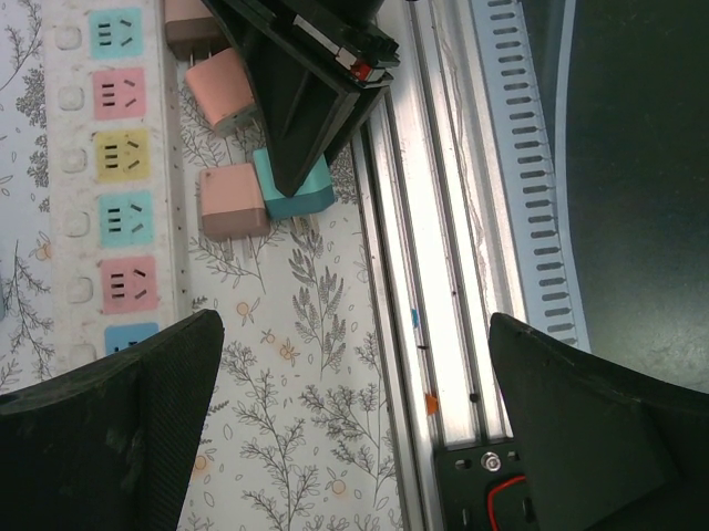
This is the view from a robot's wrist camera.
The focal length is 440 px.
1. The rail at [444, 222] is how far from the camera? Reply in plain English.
Looks like 30.8 centimetres.
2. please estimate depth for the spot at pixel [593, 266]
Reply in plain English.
The depth is 30.6 centimetres.
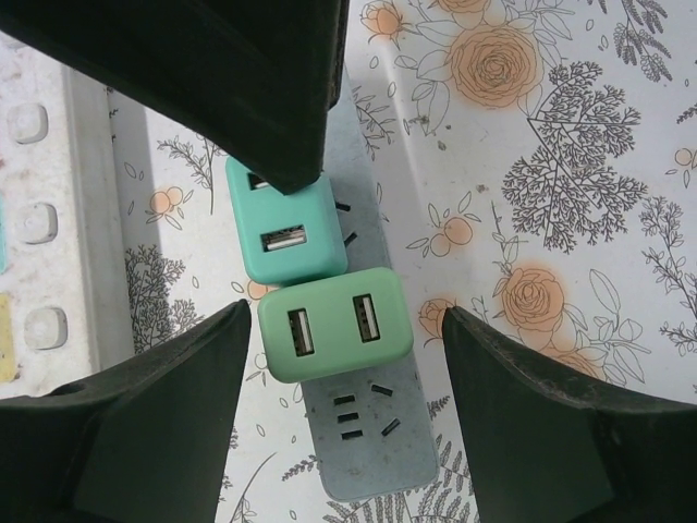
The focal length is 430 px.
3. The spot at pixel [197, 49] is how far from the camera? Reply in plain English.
Looks like 8.1 centimetres.
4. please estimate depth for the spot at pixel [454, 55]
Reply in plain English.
The depth is 19.5 centimetres.
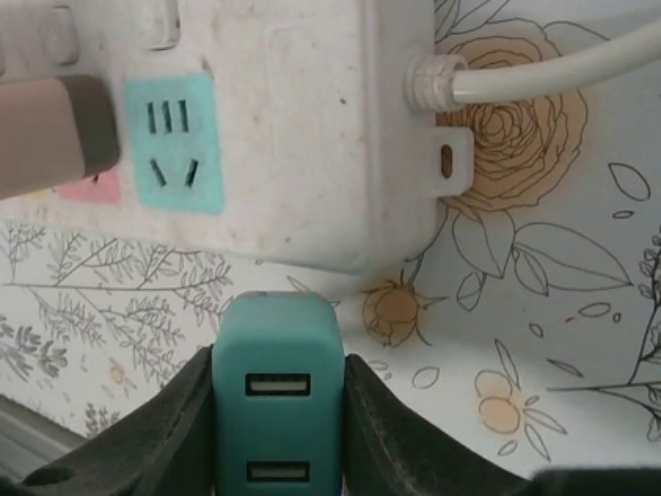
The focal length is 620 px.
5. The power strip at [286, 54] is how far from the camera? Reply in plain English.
Looks like 13.2 centimetres.
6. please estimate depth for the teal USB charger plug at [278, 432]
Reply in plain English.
The depth is 11.8 centimetres.
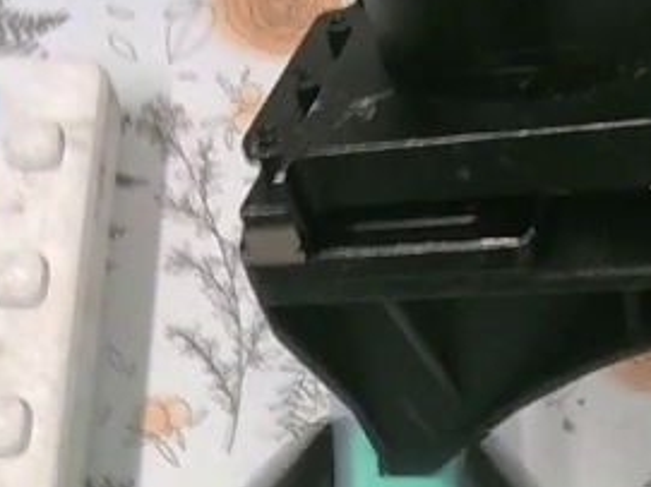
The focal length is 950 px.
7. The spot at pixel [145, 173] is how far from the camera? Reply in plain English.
Looks like 32.1 centimetres.
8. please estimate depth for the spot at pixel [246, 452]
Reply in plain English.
The depth is 29.0 centimetres.
